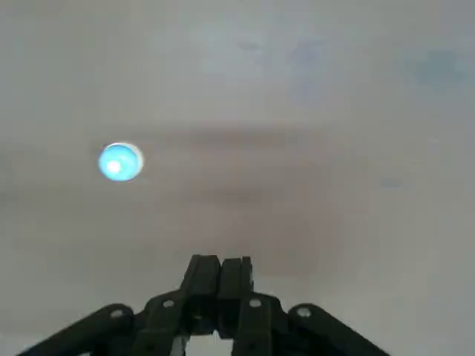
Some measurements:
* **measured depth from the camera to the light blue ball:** 444mm
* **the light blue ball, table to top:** 37mm
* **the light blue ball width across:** 67mm
